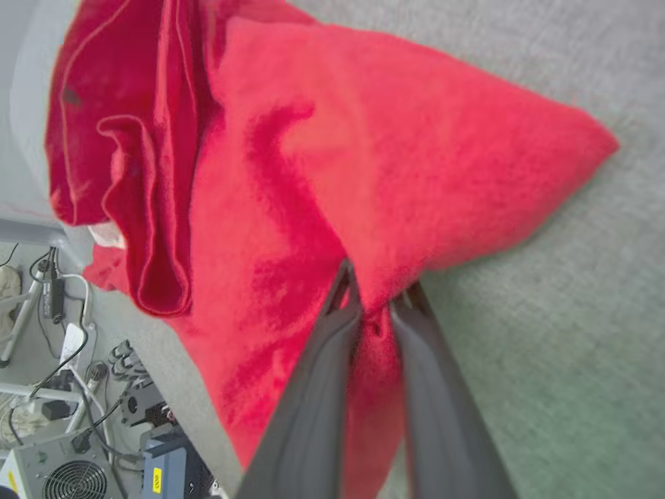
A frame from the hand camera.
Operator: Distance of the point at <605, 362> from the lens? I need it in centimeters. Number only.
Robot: 8.9
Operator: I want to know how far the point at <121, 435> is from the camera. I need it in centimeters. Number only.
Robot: 79.2
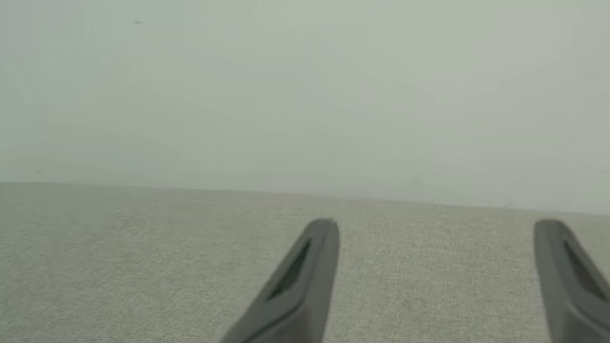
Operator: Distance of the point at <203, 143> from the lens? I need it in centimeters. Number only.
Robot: 79.6
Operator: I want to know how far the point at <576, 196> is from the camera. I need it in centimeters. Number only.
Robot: 59.6
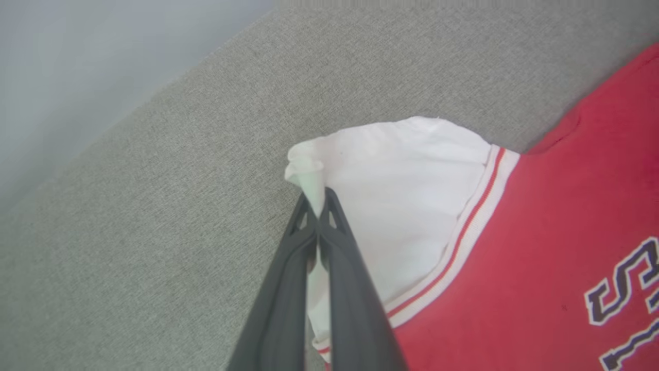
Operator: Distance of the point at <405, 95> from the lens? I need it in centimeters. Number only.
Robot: 19.3
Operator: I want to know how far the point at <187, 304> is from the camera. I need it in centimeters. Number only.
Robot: 16.3
